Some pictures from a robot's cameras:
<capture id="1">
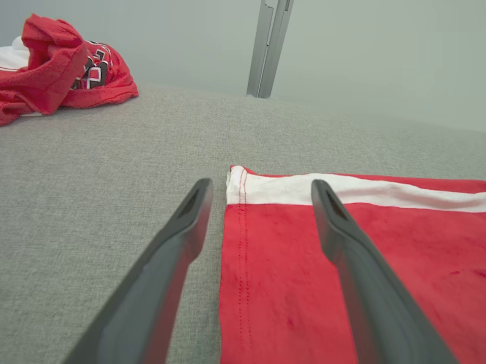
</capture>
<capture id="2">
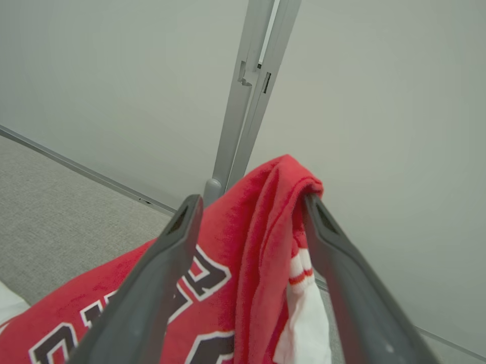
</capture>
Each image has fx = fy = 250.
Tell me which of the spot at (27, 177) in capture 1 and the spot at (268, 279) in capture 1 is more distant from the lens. the spot at (27, 177) in capture 1
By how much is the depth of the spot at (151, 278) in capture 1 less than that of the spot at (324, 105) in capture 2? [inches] 13.9 inches
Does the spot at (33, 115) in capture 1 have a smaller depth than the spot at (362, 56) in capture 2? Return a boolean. true
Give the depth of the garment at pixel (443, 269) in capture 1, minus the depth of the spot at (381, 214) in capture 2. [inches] -11.5 inches
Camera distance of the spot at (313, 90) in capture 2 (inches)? about 16.3 inches
